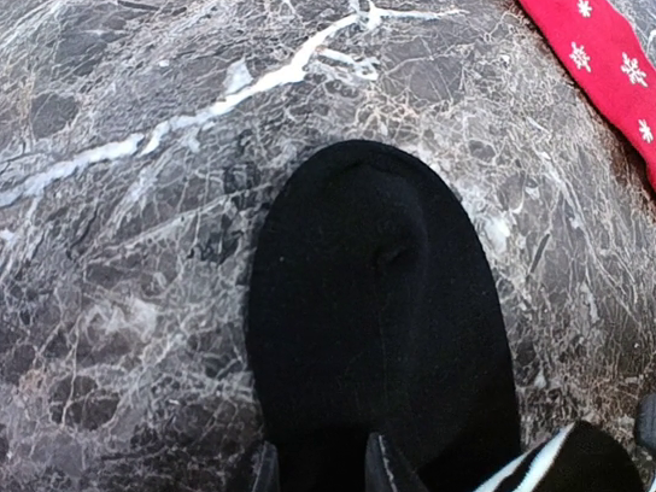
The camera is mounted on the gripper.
**Tell which is farther away: the surface at (378, 10) or the surface at (44, 474). Answer in a sentence.**
Of the surface at (378, 10) and the surface at (44, 474), the more remote from the camera is the surface at (378, 10).

**Is the distance from the camera to the surface at (285, 99) greater than the distance to the surface at (581, 199)? Answer yes or no.**
no

**Distance, the surface at (581, 199) to the surface at (378, 10)? Answer in a sentence.**
Taking depth into account, the surface at (581, 199) and the surface at (378, 10) are 10.8 cm apart.

**Distance, the surface at (476, 314) to the surface at (94, 93)? Answer in a sentence.**
The surface at (94, 93) lies at a distance from the surface at (476, 314) of about 13.5 cm.

**How far do you reckon the surface at (132, 181) is from the surface at (44, 474)? Answer in a sentence.**
The segment joining the surface at (132, 181) and the surface at (44, 474) has a length of 8.5 cm.

**Give me the range from the camera to the surface at (94, 93). Answer in a sentence.**
From the viewpoint of this photo, the surface at (94, 93) is 10.6 cm away.

**Give me the depth of the surface at (476, 314). Answer in a sentence.**
Relative to the camera, the surface at (476, 314) sits at a depth of 12.0 cm.

